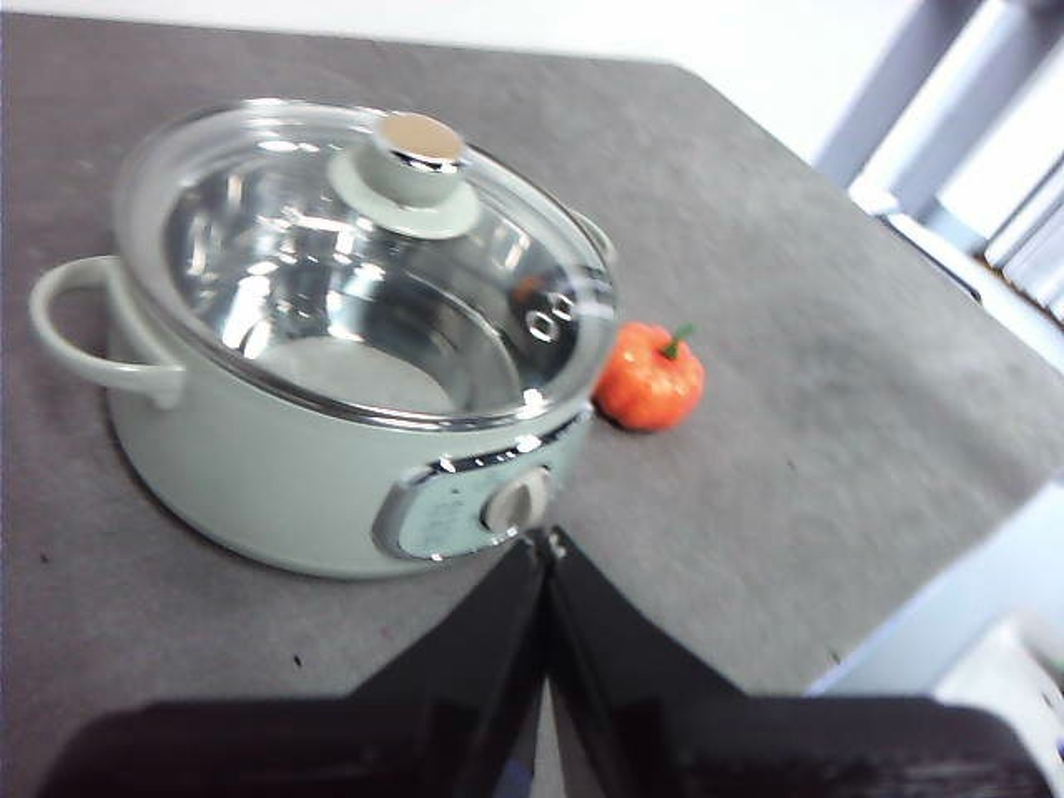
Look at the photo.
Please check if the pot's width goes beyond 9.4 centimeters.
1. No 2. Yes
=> 2. Yes
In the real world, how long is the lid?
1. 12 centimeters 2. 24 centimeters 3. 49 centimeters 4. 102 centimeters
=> 2. 24 centimeters
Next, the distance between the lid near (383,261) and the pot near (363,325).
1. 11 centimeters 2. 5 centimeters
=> 2. 5 centimeters
